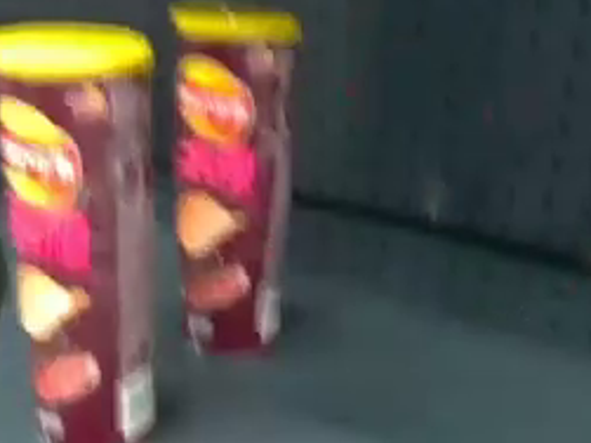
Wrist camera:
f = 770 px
What's the camera's distance to the surface at column 585, row 107, in inches?
Roughly 19.3 in.
Depth reading at the maroon cans near column 67, row 236, in inches?
It's 13.2 in away.
Tell me the distance from the viewpoint to the surface at column 95, row 53. Use inches.
The camera is 12.2 in from the surface at column 95, row 53.
Is the surface at column 417, row 104 less than 10 in from the camera? Answer yes or no.
no
Give me the direct distance from the surface at column 476, row 187 to the maroon cans near column 67, row 236. Use inches.
Somewhere around 12.0 in.
Depth reading at the surface at column 323, row 60, in inches?
It's roughly 22.1 in from the lens.
